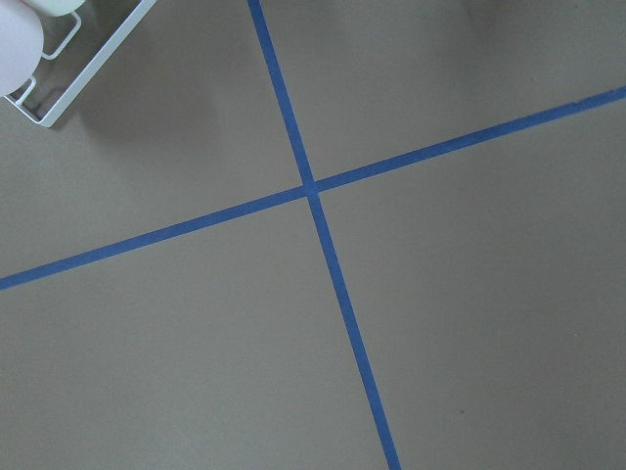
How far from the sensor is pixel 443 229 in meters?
0.381

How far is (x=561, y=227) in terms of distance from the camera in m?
0.377

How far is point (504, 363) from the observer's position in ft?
1.247

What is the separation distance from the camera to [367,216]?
15.10 inches

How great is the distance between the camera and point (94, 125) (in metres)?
0.392

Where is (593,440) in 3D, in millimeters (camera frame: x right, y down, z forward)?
(235, 170, 378)

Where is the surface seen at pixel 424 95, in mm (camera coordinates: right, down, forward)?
(94, -118, 380)

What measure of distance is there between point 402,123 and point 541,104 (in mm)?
116

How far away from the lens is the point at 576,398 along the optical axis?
37.8cm

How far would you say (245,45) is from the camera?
1.267 feet

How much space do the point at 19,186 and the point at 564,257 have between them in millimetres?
470

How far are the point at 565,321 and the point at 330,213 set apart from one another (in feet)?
0.708

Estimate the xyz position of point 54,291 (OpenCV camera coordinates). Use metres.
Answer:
(-0.225, 0.047, 0.395)

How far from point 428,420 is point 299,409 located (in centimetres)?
10.9

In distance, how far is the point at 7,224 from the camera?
0.395 m

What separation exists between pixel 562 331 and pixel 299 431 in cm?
23.6

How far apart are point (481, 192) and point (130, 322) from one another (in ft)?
1.046

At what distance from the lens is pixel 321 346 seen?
386 millimetres
